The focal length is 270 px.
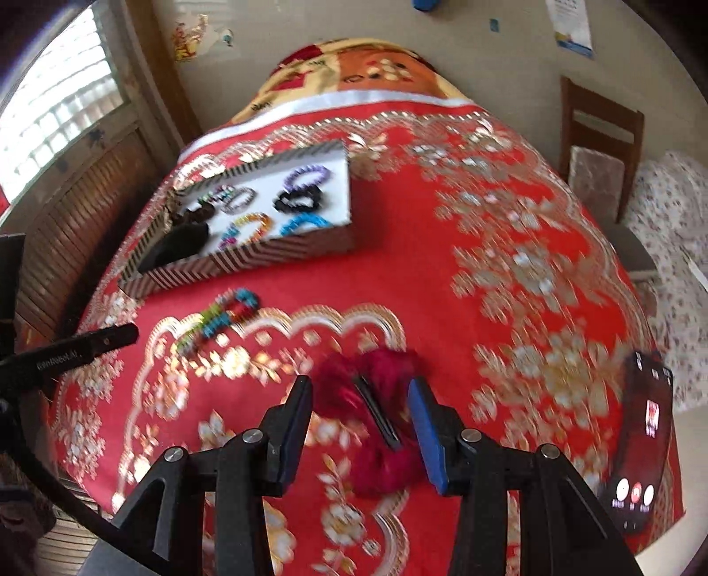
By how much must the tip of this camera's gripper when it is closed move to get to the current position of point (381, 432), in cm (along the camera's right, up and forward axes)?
(1.5, -3.5, 2.6)

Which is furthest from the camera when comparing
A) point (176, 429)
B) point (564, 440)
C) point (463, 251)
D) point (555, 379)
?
point (463, 251)

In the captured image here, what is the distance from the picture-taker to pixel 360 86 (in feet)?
1.416

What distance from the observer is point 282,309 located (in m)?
0.241

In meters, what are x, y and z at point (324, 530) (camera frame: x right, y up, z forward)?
(-0.021, -0.143, 0.138)

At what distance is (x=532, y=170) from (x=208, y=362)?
493mm

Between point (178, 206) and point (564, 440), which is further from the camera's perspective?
point (178, 206)

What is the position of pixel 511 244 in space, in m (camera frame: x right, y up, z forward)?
(0.160, 0.072, 0.241)

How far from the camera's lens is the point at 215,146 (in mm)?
475

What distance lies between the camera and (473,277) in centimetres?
22.7

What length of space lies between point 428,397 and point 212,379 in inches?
7.65

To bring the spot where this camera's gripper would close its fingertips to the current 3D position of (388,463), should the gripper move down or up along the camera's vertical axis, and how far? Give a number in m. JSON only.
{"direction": "down", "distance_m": 0.051}

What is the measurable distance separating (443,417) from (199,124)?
113.2cm

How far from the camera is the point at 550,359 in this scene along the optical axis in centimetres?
17.4

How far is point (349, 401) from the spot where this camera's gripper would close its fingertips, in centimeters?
5.0

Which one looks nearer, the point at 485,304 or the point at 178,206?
the point at 485,304

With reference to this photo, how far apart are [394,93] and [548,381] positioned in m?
0.564

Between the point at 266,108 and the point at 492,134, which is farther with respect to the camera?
the point at 266,108

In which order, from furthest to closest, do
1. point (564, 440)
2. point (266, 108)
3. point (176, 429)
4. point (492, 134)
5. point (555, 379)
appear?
1. point (266, 108)
2. point (492, 134)
3. point (176, 429)
4. point (555, 379)
5. point (564, 440)

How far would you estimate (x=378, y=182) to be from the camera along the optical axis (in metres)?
0.332

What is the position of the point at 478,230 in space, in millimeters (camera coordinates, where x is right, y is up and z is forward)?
(128, 89, 258)

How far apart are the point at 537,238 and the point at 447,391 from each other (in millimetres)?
201

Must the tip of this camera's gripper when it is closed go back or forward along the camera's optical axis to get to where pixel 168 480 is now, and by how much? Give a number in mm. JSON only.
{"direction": "back", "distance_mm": 78}

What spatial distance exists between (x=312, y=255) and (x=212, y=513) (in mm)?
251

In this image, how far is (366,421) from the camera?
172 mm

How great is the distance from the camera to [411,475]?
142 millimetres

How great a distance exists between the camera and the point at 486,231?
0.838 feet
